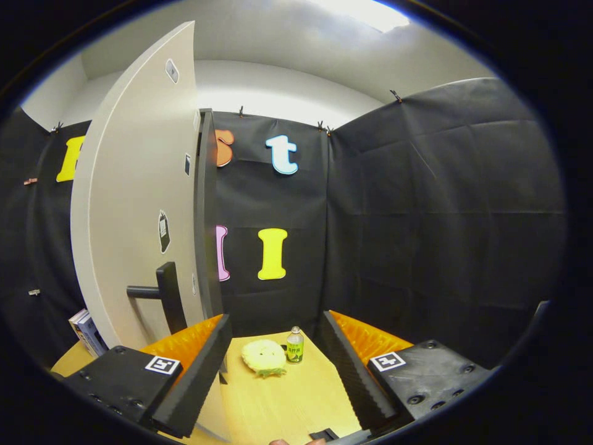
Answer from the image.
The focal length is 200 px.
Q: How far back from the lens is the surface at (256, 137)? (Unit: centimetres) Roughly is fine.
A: About 106cm from the camera.
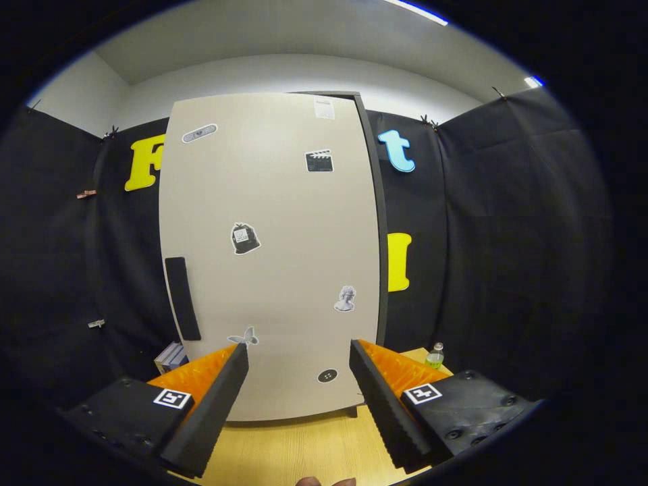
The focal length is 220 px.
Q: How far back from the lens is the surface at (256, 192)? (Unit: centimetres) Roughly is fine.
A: About 32cm from the camera.
